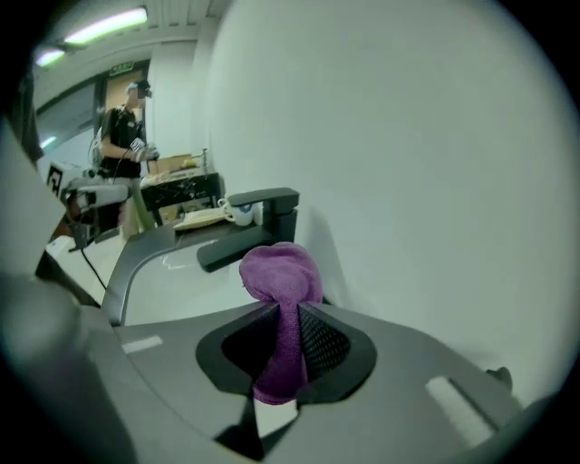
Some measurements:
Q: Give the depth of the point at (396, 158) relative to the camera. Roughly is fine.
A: It's roughly 105 mm from the lens.
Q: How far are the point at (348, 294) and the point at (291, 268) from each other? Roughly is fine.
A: It's about 156 mm.
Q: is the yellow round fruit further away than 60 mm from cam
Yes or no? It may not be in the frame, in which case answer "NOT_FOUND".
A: NOT_FOUND
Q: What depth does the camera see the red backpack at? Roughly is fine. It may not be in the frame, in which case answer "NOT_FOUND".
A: NOT_FOUND
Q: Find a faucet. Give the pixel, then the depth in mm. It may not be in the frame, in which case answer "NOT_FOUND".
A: (267, 218), 203 mm
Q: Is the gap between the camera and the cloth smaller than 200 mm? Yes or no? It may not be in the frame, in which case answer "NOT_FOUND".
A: yes
